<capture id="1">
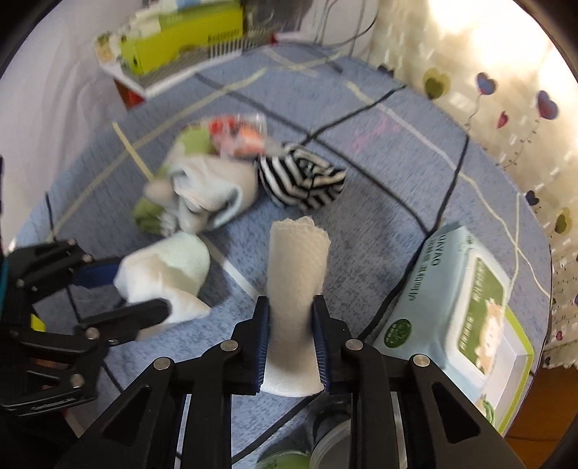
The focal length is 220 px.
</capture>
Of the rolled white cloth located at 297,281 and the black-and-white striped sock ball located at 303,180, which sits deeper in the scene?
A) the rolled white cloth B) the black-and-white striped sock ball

B) the black-and-white striped sock ball

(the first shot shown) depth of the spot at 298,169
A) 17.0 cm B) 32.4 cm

A) 17.0 cm

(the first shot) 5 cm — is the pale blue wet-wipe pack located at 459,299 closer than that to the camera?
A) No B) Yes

A) No

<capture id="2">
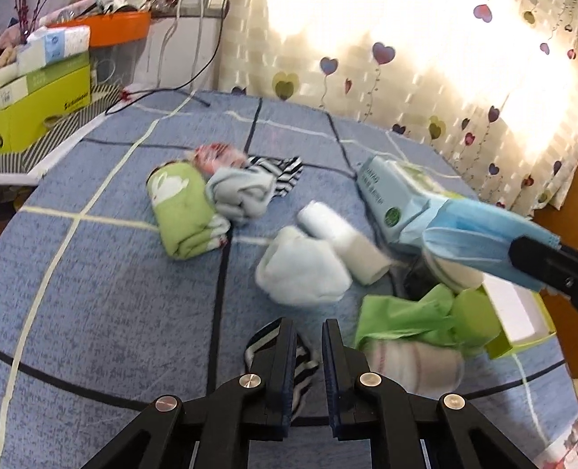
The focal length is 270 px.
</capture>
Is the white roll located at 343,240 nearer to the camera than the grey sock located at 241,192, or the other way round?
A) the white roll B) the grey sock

B) the grey sock

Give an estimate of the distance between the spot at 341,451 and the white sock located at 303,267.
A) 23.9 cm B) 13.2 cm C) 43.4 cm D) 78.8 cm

B) 13.2 cm

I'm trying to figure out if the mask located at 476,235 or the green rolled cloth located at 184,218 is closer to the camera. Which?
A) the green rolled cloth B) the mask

B) the mask

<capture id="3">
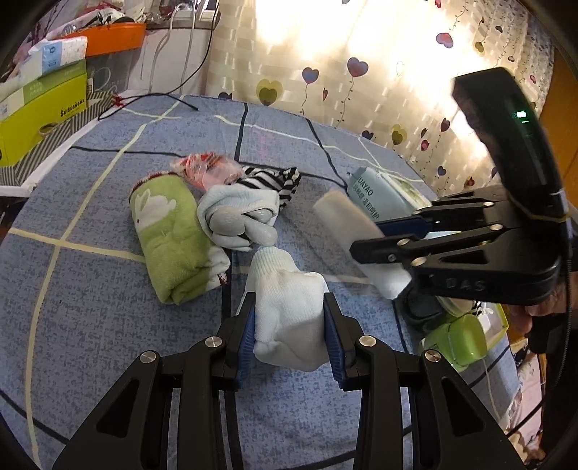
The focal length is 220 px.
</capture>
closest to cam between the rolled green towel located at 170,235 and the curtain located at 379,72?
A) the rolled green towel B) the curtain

A) the rolled green towel

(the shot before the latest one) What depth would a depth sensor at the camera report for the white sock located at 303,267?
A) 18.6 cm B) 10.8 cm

A) 18.6 cm

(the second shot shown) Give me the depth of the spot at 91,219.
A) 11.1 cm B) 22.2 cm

B) 22.2 cm

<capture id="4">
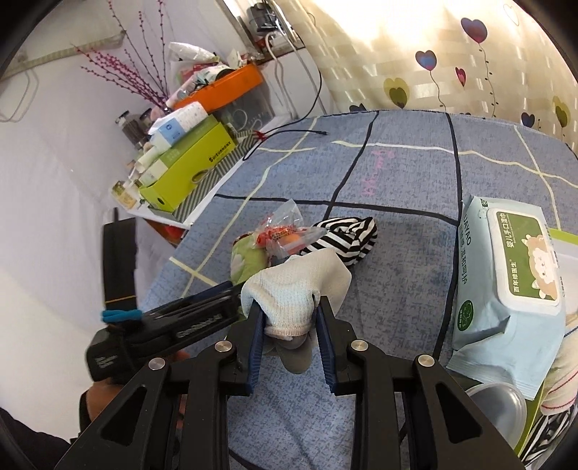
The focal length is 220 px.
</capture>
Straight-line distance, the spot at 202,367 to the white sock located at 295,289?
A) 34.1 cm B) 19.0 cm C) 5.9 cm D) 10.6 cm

C) 5.9 cm

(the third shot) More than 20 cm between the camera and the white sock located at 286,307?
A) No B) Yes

A) No

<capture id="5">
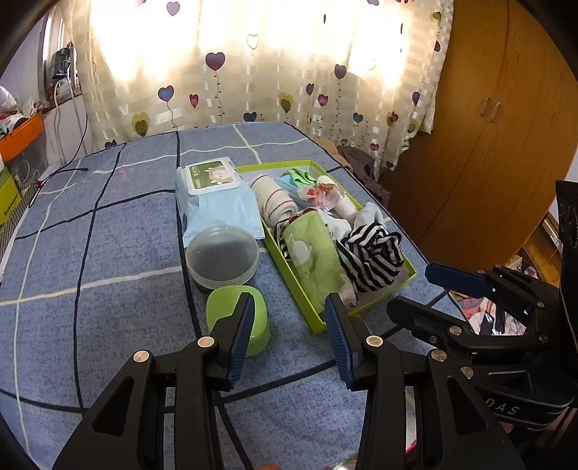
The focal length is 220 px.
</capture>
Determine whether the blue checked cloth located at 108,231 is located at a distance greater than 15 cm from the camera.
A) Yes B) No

A) Yes

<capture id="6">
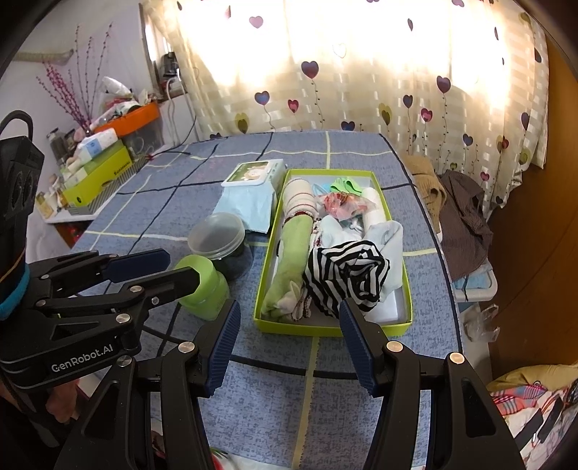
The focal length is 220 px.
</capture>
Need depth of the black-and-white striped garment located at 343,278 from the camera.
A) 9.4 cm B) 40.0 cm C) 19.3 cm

C) 19.3 cm

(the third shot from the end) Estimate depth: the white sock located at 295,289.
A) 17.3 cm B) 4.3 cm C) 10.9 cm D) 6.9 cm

C) 10.9 cm

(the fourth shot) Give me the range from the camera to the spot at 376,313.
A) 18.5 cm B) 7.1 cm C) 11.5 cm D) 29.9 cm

A) 18.5 cm

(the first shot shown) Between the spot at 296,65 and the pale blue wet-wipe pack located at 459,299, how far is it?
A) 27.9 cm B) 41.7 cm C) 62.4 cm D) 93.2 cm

B) 41.7 cm

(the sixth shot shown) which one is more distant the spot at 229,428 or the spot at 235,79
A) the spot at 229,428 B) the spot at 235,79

B) the spot at 235,79

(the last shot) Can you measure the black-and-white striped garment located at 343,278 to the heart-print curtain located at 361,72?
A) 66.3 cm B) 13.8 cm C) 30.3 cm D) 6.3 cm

A) 66.3 cm

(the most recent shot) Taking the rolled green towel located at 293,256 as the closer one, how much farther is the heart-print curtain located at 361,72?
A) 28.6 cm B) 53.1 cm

A) 28.6 cm

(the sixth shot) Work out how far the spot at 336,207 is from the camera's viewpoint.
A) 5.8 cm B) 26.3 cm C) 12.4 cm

B) 26.3 cm

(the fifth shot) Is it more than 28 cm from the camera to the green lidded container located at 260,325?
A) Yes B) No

B) No

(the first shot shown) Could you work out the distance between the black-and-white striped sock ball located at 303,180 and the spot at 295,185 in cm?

0.8 cm.

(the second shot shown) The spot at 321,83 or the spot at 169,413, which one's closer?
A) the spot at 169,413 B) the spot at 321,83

A) the spot at 169,413

